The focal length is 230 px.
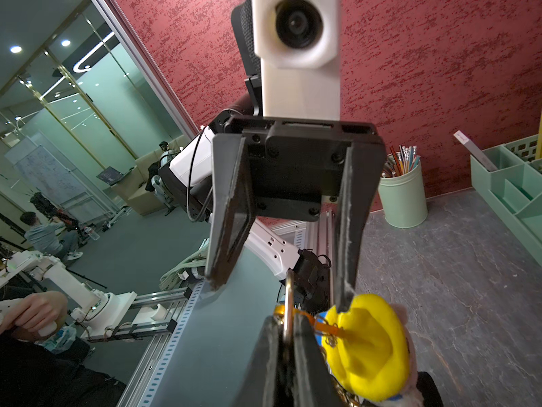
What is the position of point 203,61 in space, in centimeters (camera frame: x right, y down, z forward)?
(-16.9, -33.5, 58.3)

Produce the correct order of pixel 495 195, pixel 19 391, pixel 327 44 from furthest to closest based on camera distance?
pixel 19 391
pixel 495 195
pixel 327 44

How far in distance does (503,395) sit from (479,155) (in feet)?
1.299

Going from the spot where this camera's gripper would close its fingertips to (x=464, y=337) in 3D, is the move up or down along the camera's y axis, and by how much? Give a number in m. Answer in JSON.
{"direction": "down", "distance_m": 0.164}

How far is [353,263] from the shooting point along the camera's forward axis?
0.319ft

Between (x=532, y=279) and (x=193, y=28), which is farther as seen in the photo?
(x=193, y=28)

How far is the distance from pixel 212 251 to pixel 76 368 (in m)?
1.109

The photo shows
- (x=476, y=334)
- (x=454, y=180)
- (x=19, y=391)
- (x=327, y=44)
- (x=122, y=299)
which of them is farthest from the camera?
(x=122, y=299)

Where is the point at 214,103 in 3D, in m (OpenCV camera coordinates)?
(-0.156, -0.258, 0.640)

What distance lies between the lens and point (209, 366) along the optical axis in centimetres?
57.5

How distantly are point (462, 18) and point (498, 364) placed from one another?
0.583m

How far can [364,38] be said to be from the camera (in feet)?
1.582

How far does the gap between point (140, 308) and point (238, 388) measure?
0.575 meters

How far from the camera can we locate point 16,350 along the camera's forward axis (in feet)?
2.401

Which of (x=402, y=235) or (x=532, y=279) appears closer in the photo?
(x=532, y=279)

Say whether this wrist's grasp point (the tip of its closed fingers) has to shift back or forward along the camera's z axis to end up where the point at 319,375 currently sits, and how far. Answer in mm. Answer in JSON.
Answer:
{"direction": "back", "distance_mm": 32}

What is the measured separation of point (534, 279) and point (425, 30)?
48.8 cm

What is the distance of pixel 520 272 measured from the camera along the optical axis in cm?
39.6

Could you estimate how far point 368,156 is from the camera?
0.118 meters

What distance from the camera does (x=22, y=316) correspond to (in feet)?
2.172

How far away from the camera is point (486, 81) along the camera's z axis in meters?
0.477

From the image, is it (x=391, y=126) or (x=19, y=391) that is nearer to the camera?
(x=391, y=126)

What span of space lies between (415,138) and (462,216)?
0.700ft

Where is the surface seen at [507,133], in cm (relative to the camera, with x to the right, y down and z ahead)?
(58.4, -16.1, 52.6)

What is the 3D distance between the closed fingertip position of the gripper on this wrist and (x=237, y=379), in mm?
534

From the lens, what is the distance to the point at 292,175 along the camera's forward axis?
0.153m

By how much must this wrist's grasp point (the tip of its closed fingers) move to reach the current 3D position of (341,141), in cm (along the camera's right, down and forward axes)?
(3.4, -8.2, 3.1)
